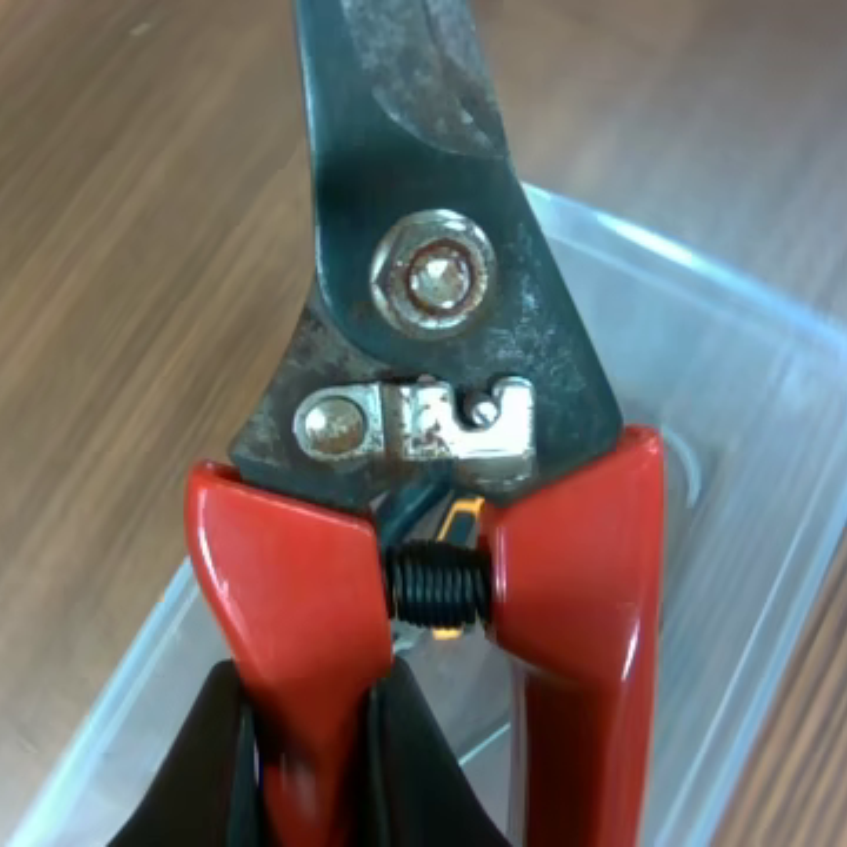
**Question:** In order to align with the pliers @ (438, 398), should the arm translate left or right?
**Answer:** The pliers @ (438, 398)? right.

